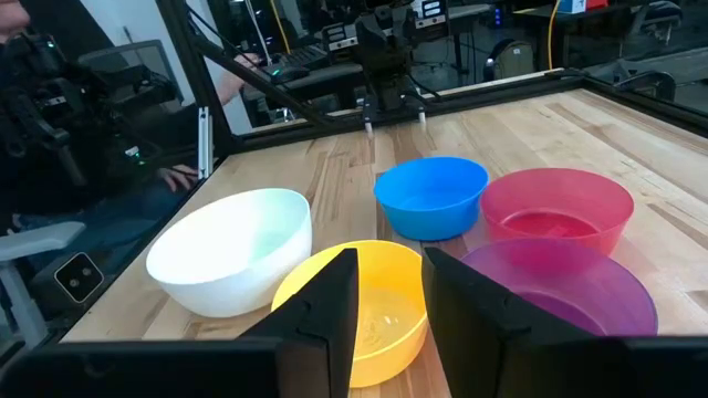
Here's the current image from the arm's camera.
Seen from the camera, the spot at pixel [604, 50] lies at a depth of 2.746 m.
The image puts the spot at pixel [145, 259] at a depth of 0.446 m.
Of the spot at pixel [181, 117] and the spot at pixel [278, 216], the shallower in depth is the spot at pixel [278, 216].
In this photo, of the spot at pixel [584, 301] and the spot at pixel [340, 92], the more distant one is the spot at pixel [340, 92].
